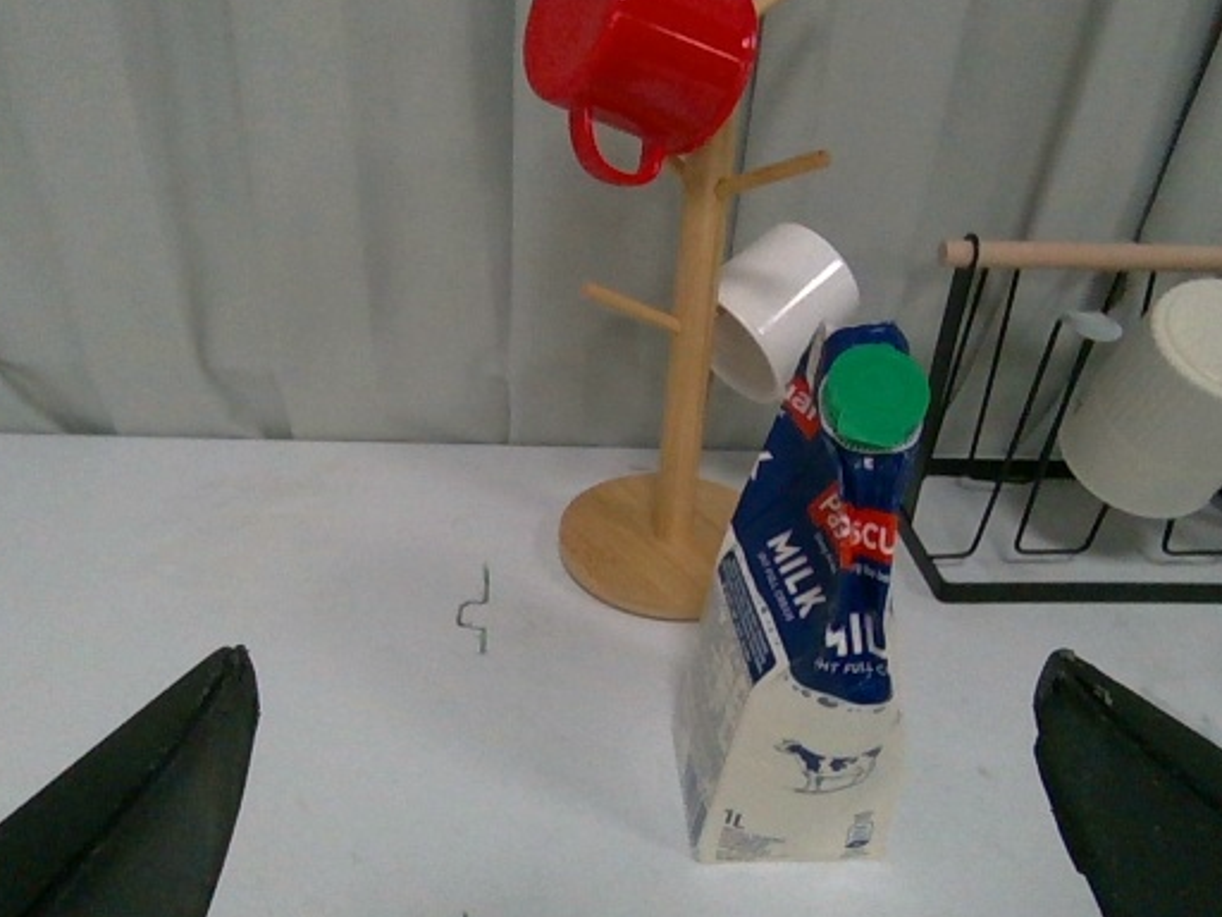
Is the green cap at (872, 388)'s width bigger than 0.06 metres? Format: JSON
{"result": false}
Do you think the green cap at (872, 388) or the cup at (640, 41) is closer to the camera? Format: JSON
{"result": "green cap"}
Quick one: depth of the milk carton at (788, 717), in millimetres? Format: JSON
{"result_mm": 315}
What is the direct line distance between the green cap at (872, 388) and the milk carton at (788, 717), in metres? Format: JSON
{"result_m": 0.11}
